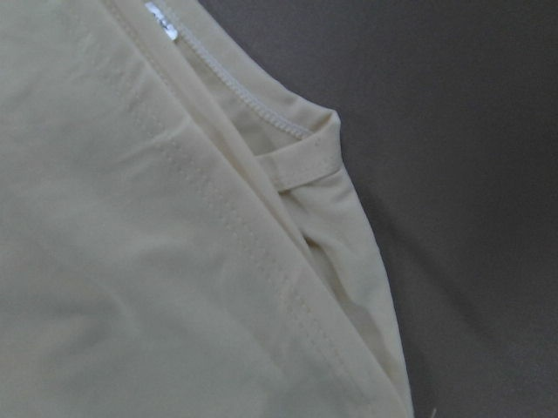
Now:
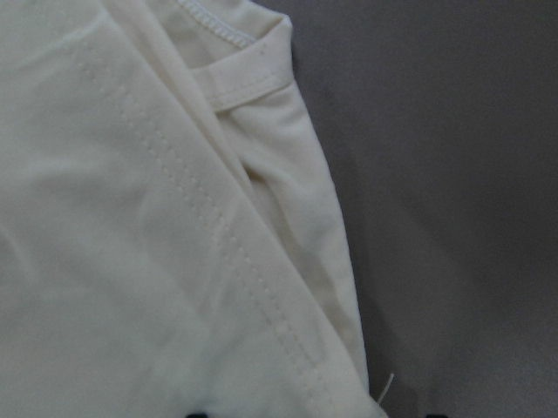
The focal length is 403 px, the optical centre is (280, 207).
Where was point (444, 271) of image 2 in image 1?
[474, 319]
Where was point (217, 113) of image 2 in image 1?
[280, 192]
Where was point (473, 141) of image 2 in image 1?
[495, 208]
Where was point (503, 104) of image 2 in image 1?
[520, 175]
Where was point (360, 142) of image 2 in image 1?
[399, 212]
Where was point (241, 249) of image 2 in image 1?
[303, 305]
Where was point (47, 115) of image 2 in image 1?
[145, 201]
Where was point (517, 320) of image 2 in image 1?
[539, 359]
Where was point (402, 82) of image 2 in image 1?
[432, 160]
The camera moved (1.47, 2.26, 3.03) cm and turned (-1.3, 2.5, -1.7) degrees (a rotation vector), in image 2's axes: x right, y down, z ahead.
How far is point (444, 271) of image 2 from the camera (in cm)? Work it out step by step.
Match in image 1: (474, 319)
Lens distortion: small
With the camera's turn undone = (474, 319) rotated by (1.3, -2.5, 1.7) degrees = (449, 312)
Parallax in y = 312 - 271 = 41 px
Pixels from centre = 312 - 207 = 105 px
Depth = (focal length * move down - pixels from centre * move ahead) / parallax = (403 * 2.26 - 105 * 3.03) / 41 = (910.78 - 318.15) / 41 = 592.63 / 41 = 14.5 cm
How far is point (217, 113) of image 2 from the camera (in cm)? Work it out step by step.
Match in image 1: (280, 192)
Lens distortion: small
With the camera's turn undone = (280, 192) rotated by (1.3, -2.5, 1.7) degrees = (263, 183)
Parallax in y = 183 - 113 = 70 px
Pixels from centre = 183 - 207 = -24 px
Depth = (focal length * move down - pixels from centre * move ahead) / parallax = (403 * 2.26 - (-24) * 3.03) / 70 = (910.78 - (-72.72)) / 70 = 983.5 / 70 = 14.1 cm
